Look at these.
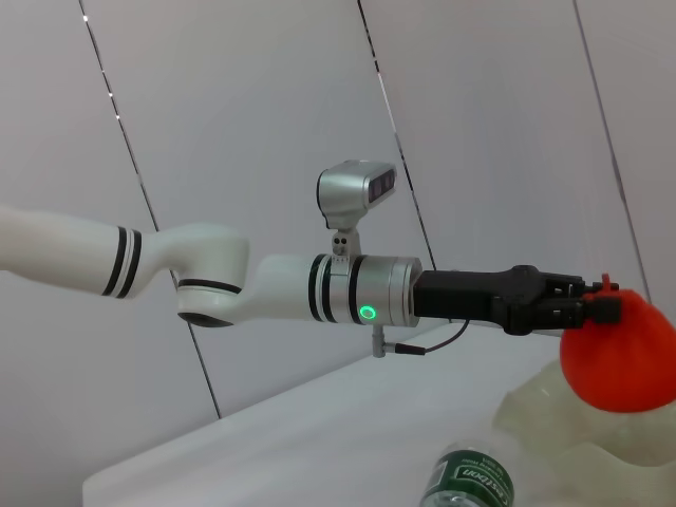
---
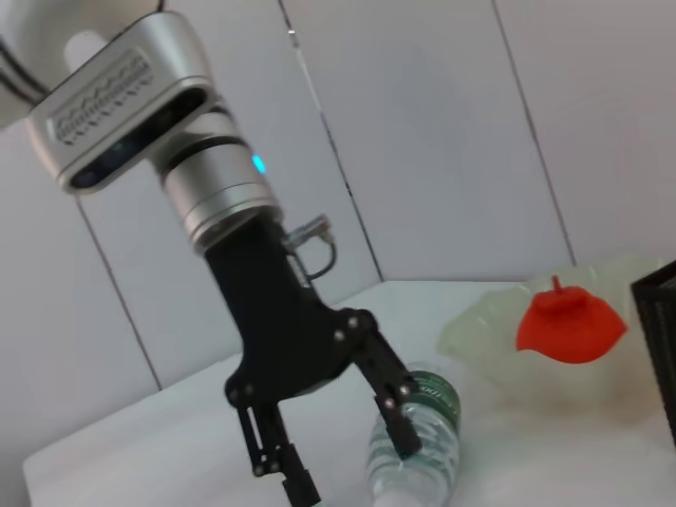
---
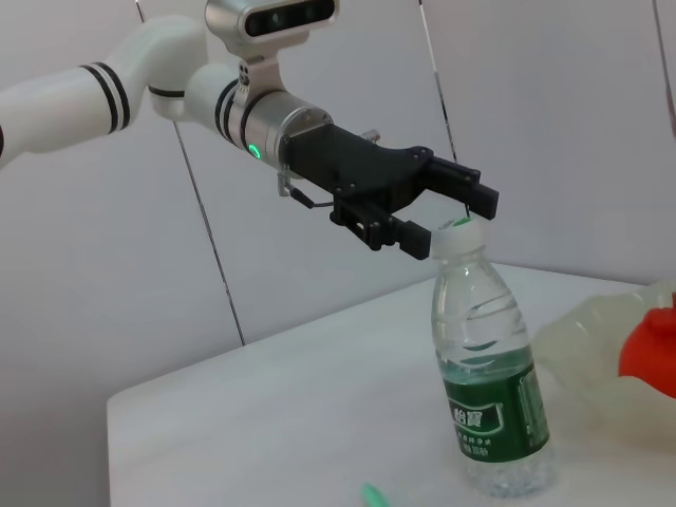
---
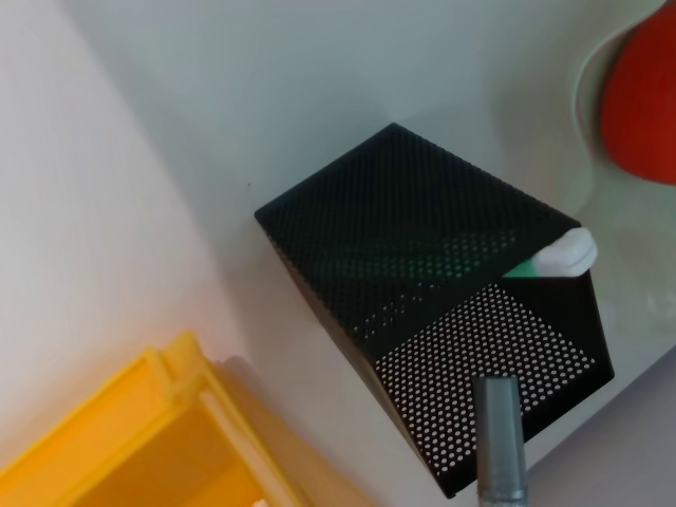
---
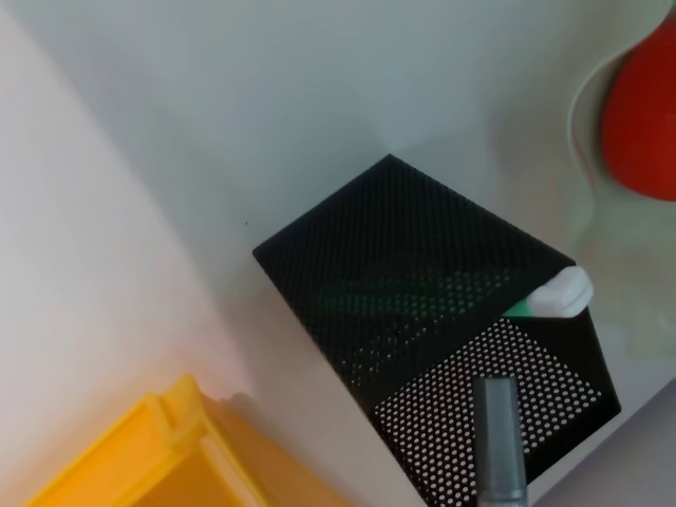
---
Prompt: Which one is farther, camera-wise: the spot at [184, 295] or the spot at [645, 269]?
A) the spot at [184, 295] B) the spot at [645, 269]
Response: B)

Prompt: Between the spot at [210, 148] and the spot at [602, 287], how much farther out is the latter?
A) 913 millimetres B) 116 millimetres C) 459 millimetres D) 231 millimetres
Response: B)

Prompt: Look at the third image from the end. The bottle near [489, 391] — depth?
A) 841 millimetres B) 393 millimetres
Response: B)

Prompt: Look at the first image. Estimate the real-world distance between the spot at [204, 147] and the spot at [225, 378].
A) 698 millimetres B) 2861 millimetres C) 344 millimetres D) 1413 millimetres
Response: C)

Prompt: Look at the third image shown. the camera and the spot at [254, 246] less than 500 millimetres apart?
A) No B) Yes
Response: A)

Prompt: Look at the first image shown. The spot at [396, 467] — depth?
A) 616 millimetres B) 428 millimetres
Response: A)

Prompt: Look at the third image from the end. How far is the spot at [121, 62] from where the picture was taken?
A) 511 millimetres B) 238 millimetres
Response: A)

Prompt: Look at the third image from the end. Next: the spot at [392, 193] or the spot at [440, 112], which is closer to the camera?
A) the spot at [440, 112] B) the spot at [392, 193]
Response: B)

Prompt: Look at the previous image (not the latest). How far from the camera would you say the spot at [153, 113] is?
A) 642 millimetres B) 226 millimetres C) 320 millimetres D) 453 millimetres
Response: B)

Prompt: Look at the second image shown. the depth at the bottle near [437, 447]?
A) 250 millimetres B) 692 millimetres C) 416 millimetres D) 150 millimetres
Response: C)

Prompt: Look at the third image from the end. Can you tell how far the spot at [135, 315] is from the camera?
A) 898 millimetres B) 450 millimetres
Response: A)

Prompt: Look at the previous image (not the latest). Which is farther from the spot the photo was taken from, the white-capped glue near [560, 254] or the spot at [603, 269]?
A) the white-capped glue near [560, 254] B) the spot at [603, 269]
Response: B)

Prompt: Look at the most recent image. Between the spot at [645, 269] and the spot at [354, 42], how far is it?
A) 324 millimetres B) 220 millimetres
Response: B)

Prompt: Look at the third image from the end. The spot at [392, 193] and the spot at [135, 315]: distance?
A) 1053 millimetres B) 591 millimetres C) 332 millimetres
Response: B)

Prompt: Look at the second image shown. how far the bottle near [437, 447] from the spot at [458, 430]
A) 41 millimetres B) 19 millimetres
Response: A)

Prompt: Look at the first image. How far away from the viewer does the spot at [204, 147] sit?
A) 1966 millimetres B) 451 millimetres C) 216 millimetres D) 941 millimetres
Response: D)

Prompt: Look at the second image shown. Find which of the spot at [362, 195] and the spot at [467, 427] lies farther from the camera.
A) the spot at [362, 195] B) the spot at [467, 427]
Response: A)

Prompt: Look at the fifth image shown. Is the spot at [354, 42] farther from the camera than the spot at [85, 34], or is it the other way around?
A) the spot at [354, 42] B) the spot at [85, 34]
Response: A)

